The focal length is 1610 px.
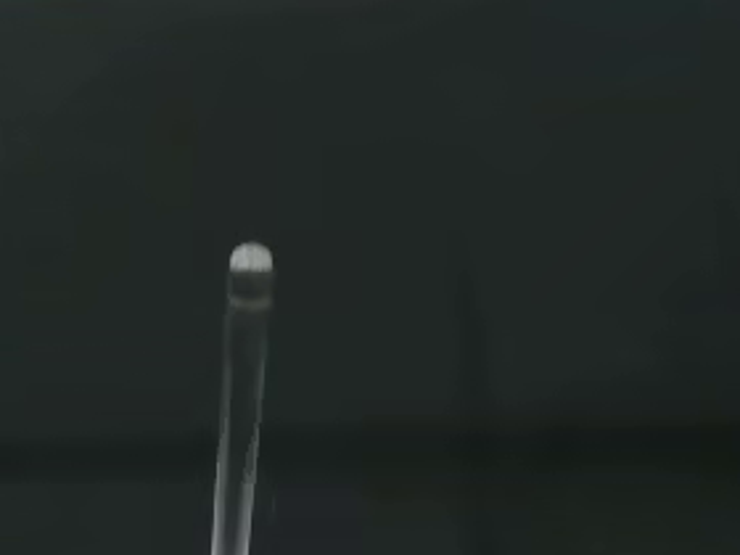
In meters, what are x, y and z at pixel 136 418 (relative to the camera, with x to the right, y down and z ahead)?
(-0.087, 0.053, 0.597)

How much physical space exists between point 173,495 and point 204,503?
0.040ft

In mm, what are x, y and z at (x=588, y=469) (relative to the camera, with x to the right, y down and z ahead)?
(76, 68, 584)

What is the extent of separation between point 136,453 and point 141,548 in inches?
1.75

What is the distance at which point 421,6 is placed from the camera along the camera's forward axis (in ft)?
2.658

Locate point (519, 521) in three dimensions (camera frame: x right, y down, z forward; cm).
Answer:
(5.1, 8.4, 56.5)

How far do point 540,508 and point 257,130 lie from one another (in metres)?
0.246

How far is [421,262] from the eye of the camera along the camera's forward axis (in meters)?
0.665

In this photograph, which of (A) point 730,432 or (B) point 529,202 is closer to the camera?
(A) point 730,432

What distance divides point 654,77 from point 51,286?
0.299m

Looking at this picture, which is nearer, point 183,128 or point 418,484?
point 418,484

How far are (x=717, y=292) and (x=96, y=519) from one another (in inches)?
10.31

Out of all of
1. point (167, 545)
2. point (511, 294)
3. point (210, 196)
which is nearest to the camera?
point (167, 545)

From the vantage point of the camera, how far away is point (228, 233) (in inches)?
26.69

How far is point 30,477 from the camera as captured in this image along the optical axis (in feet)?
1.887

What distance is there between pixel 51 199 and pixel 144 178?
42 millimetres

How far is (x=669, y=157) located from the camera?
719 millimetres

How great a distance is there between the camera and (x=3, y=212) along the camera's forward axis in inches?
27.05

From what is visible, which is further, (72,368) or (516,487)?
(72,368)

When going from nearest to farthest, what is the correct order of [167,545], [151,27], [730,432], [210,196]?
[167,545], [730,432], [210,196], [151,27]

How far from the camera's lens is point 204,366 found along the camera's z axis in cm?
61.9

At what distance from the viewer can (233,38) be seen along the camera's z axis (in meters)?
0.788

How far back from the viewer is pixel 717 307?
25.54 inches
